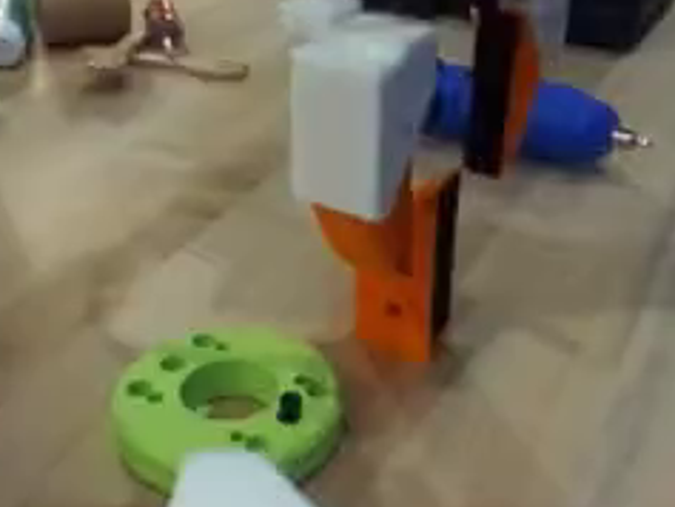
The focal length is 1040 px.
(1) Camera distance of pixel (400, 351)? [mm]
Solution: About 461 mm.
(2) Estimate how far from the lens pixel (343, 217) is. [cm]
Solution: About 42.2 cm.
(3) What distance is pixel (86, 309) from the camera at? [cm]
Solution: About 49.2 cm.
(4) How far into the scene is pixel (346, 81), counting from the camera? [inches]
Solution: About 12.7 in.
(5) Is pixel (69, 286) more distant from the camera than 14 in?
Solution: Yep.
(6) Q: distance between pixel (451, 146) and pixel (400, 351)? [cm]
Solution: About 21.6 cm.
